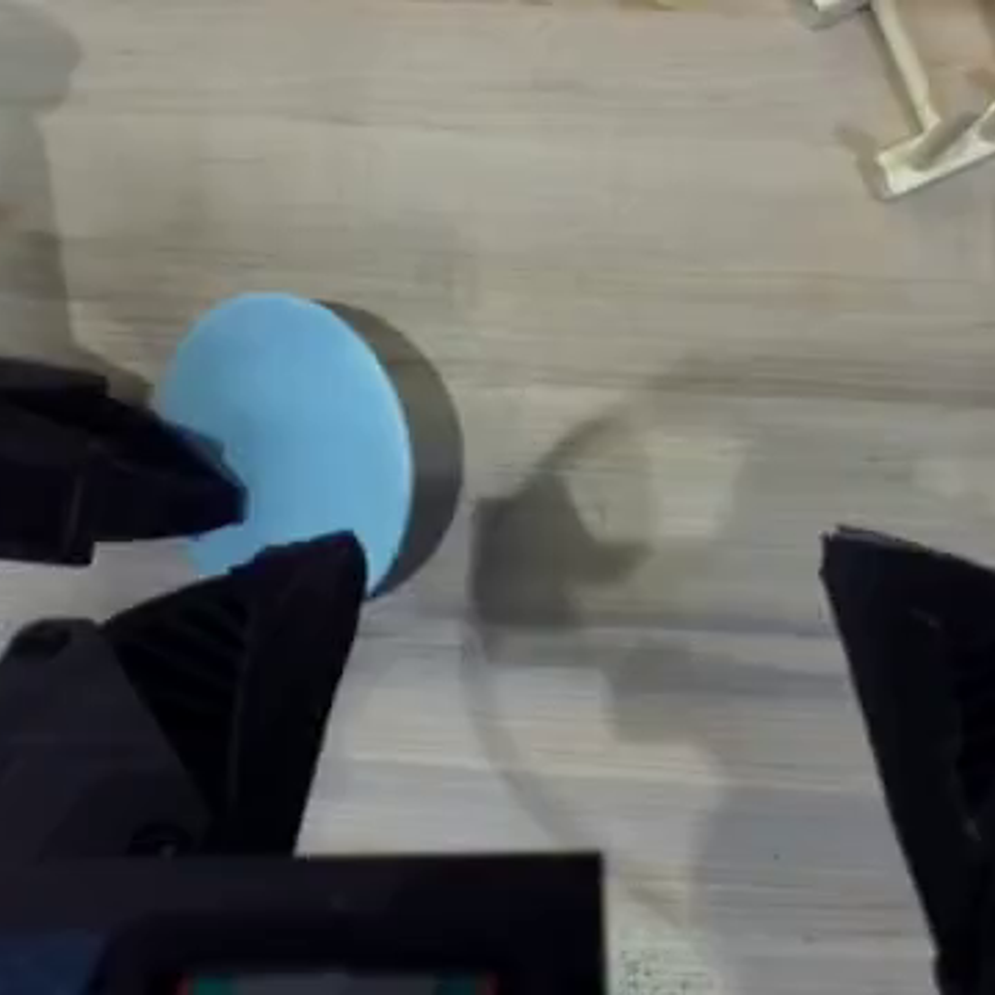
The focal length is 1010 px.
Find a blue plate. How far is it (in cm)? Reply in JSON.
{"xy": [286, 427], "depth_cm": 36.3}
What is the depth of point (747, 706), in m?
0.376
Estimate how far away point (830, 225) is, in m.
0.367
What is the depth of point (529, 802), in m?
0.381
